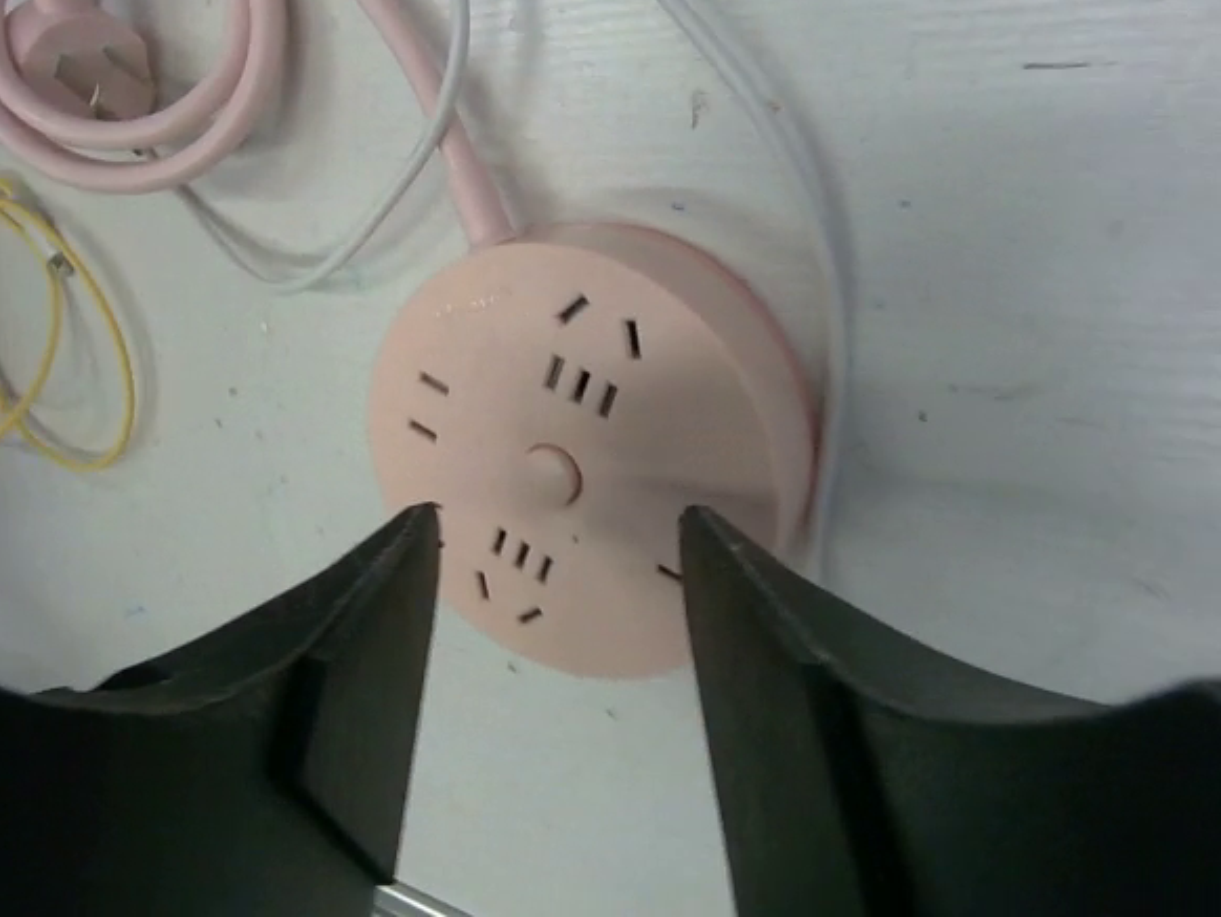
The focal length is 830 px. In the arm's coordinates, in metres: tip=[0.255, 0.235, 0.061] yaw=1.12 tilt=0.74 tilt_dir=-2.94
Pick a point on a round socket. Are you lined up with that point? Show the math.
Round socket: at (582, 445)
Going straight down, the gripper lands at: (619, 480)
Gap right in the picture ≈ -0.009 m
Gap up in the picture ≈ 0.007 m
Picture right, in the arm's axes = (cos(yaw), sin(yaw)) = (cos(1.12), sin(1.12)) = (0.436, 0.900)
Picture up, in the arm's axes = (-sin(yaw), cos(yaw)) = (-0.900, 0.436)
Move = gap right * picture right + gap up * picture up = -0.009 * (0.436, 0.900) + 0.007 * (-0.900, 0.436) = (-0.010, -0.005) m
Goal = tip + move = (0.255, 0.235) + (-0.010, -0.005) = (0.245, 0.230) m
Distance to move = sqrt((-0.010)^2 + (-0.005)^2) = 0.011 m
Lined up (within 0.02 m)? 0.011 < 0.02, so yes
